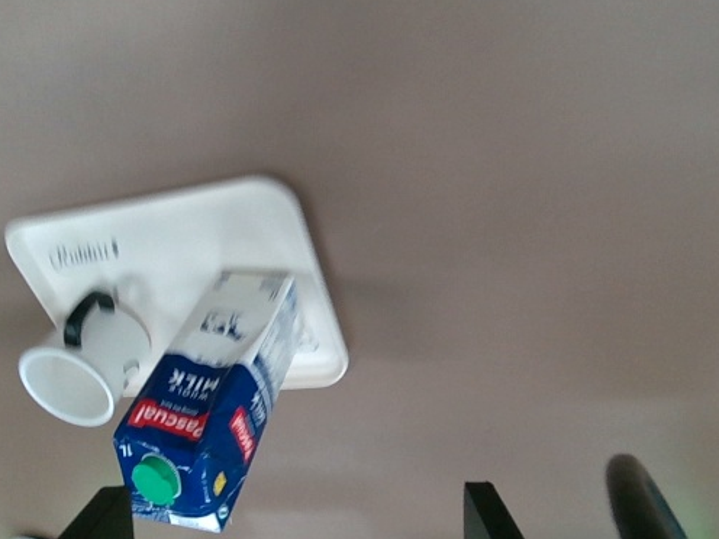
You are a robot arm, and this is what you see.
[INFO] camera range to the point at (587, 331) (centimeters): 47.7
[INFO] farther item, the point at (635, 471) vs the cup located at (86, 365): cup located at (86, 365)
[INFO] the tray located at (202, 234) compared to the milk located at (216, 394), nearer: milk
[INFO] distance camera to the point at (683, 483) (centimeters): 55.1
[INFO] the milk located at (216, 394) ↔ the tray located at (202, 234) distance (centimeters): 16.7
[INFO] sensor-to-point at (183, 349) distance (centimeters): 42.7
